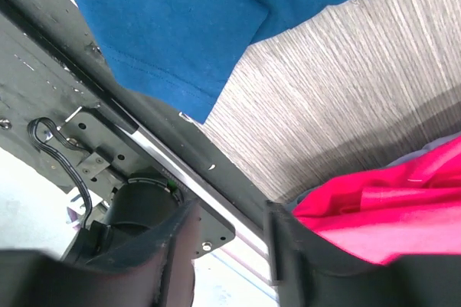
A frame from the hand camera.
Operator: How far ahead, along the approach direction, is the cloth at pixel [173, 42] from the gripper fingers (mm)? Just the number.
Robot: 124
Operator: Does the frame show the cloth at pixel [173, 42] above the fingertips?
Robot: yes
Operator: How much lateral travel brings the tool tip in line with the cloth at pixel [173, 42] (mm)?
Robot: 44 left
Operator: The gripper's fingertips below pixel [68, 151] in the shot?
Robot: yes
